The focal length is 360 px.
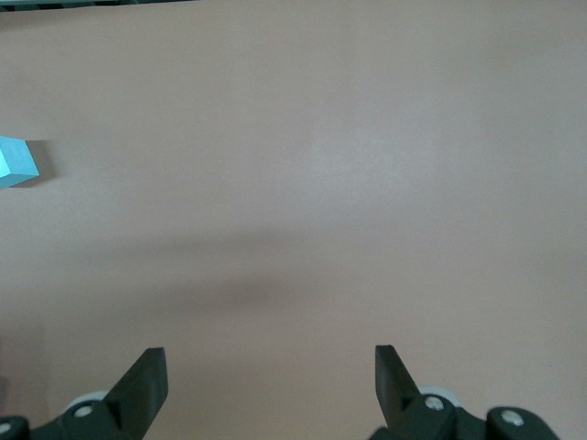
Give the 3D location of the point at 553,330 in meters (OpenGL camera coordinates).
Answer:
(0.428, -0.181, -0.584)

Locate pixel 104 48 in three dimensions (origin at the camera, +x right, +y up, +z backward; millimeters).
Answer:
(-306, 277, -561)

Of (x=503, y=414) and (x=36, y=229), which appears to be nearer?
(x=503, y=414)

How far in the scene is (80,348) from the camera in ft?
1.962

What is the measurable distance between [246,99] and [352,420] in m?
0.563

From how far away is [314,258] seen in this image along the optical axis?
0.582 m

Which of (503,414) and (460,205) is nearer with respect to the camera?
(503,414)

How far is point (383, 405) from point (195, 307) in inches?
19.77

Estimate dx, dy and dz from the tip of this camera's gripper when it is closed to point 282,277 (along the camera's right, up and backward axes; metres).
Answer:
(-0.012, -0.032, -0.421)

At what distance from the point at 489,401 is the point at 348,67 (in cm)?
60.0

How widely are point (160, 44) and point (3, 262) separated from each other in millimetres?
446

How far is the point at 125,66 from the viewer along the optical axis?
22.17 inches

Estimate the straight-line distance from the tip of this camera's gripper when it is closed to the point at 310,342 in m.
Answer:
0.453

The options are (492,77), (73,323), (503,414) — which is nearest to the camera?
(503,414)

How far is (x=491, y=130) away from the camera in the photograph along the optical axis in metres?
0.562

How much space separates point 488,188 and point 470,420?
544 millimetres

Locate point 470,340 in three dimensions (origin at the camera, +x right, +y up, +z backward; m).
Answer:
(0.291, -0.199, -0.587)

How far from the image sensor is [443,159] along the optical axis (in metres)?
0.567

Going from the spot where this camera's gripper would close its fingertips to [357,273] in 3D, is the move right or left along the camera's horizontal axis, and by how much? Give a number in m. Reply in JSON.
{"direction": "right", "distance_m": 0.112}

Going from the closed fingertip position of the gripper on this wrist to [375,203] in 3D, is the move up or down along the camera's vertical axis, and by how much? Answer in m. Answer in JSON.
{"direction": "up", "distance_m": 0.089}

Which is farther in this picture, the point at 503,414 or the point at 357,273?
the point at 357,273

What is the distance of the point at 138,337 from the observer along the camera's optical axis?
0.595 metres

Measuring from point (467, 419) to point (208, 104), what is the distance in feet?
1.828

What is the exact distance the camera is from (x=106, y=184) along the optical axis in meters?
0.576

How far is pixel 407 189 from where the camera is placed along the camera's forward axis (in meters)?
0.571

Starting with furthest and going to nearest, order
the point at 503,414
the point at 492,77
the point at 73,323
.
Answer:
the point at 73,323
the point at 492,77
the point at 503,414

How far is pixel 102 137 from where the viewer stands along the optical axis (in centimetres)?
57.1
